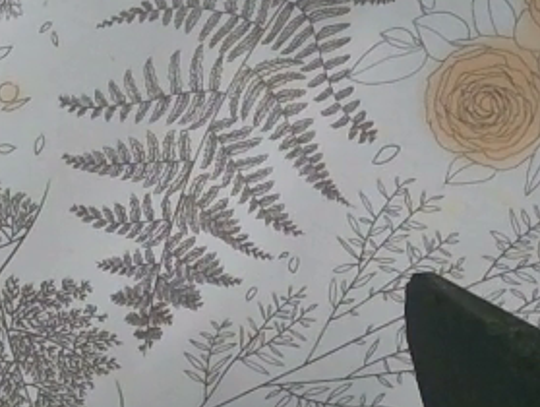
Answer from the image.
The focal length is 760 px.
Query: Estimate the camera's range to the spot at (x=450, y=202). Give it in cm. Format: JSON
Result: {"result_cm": 24.9}
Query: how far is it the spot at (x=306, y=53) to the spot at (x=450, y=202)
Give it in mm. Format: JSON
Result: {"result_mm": 66}
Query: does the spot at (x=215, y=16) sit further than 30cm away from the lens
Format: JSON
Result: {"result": false}
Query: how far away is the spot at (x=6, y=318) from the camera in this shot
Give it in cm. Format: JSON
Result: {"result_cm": 25.4}
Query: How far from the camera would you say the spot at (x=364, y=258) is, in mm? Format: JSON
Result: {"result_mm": 250}
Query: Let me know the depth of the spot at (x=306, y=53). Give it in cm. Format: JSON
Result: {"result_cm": 25.1}
